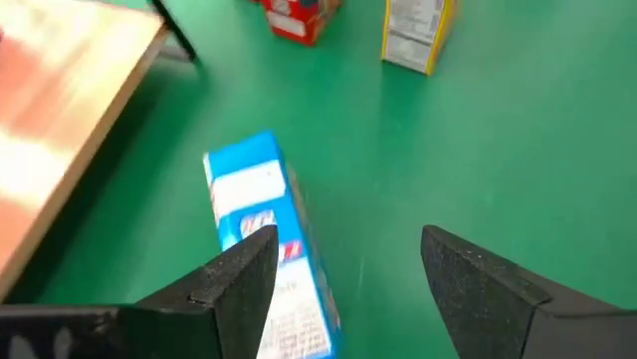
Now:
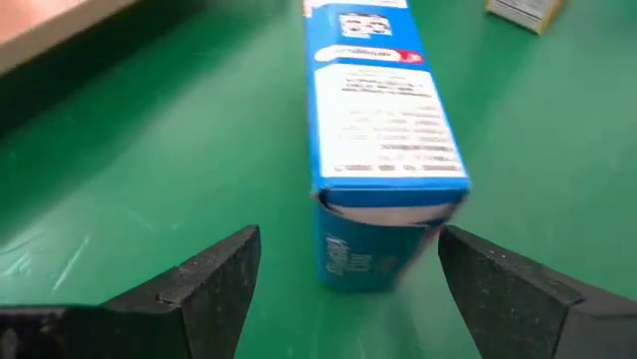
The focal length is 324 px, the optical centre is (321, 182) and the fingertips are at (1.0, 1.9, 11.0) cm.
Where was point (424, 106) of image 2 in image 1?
[304, 303]
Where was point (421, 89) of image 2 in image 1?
[302, 284]
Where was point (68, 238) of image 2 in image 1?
out of view
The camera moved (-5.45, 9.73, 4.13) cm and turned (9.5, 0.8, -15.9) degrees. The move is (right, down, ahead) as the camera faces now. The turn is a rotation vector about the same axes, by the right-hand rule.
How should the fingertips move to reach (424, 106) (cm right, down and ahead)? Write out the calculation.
In image 1: (304, 303)
Lens distortion: small
Without the rotation = (304, 303) rotated by (-9.5, -0.8, 15.9) degrees = (255, 357)
Parallax in y = 357 - 106 = 251 px
Pixels from centre = 357 - 182 = 175 px
Depth = (focal length * move down - pixels from centre * move ahead) / parallax = (324 * 9.73 - 175 * 4.13) / 251 = (3152.52 - 722.75) / 251 = 2429.77 / 251 = 9.7 cm
Right of the camera = (x - centre x) * depth / focal length = (424 - 321) * 9.7 / 324 = 3.1 cm
Down from the camera = (y - centre y) * depth / focal length = (106 - 182) * 9.7 / 324 = -2.3 cm
Offset = (right, down, depth) - fingertips = (3.1, -2.3, 9.7) - (1.0, 1.9, 11.0) = (2.1, -4.2, -1.3) cm
Would the fingertips close on that exact spot? no
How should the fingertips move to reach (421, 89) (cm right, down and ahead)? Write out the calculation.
In image 1: (302, 284)
Lens distortion: small
Without the rotation = (302, 284) rotated by (-9.5, -0.8, 15.9) degrees = (259, 336)
Parallax in y = 336 - 89 = 247 px
Pixels from centre = 336 - 182 = 154 px
Depth = (focal length * move down - pixels from centre * move ahead) / parallax = (324 * 9.73 - 154 * 4.13) / 247 = (3152.52 - 636.02) / 247 = 2516.5 / 247 = 10.2 cm
Right of the camera = (x - centre x) * depth / focal length = (421 - 321) * 10.2 / 324 = 3.1 cm
Down from the camera = (y - centre y) * depth / focal length = (89 - 182) * 10.2 / 324 = -2.9 cm
Offset = (right, down, depth) - fingertips = (3.1, -2.9, 10.2) - (1.0, 1.9, 11.0) = (2.1, -4.8, -0.8) cm
Would the fingertips close on that exact spot? no
